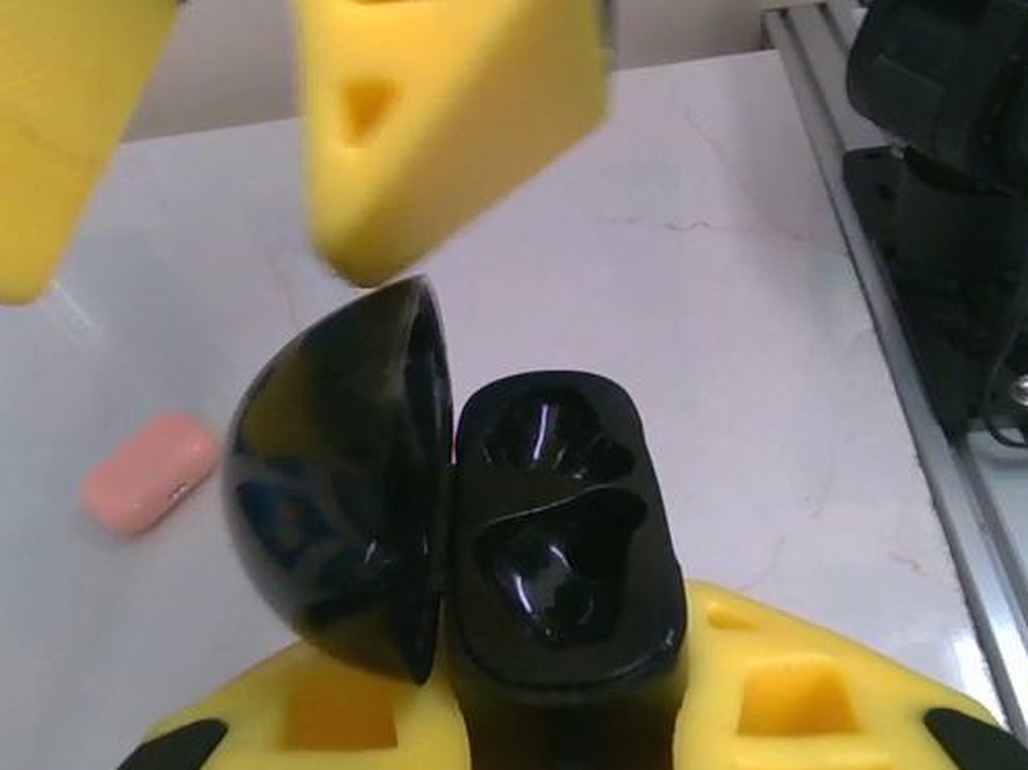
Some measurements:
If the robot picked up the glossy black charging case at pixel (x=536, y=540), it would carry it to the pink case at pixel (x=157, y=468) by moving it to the left in the frame.
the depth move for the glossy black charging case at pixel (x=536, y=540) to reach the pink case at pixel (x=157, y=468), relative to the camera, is farther
